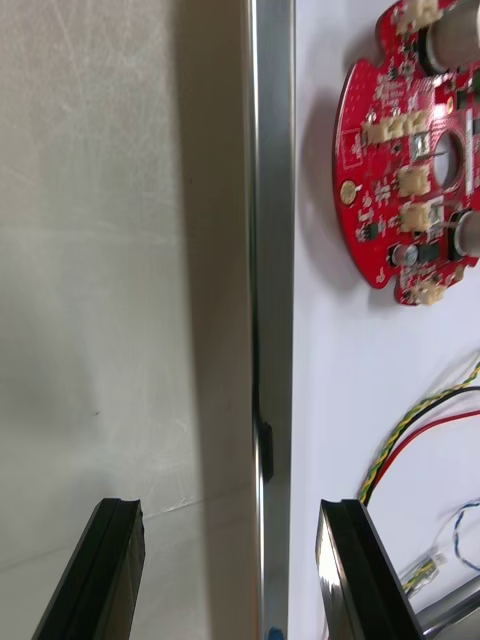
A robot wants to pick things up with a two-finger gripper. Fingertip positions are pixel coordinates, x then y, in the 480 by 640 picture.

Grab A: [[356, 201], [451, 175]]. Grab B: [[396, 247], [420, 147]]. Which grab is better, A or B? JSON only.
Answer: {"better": "A", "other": "blocked"}

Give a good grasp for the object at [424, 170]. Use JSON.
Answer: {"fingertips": [[376, 207], [435, 190]]}

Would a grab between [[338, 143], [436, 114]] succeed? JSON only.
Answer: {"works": true}

